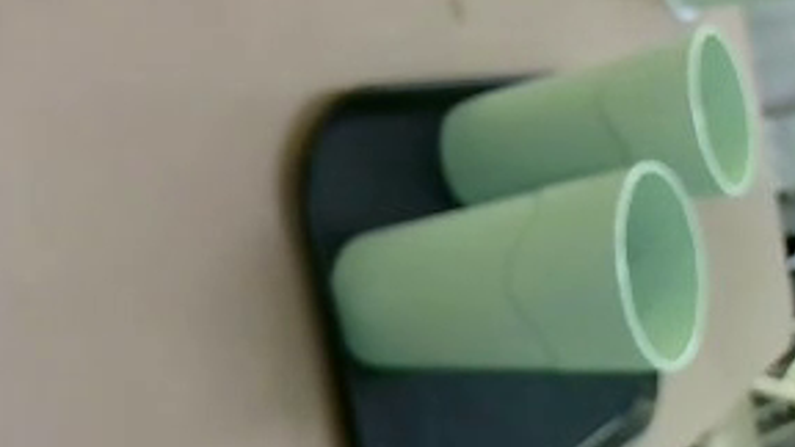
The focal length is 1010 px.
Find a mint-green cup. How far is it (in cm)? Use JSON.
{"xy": [583, 274], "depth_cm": 38.8}
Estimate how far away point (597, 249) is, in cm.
38.6
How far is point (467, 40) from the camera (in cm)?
60.4
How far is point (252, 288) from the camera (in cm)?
43.7
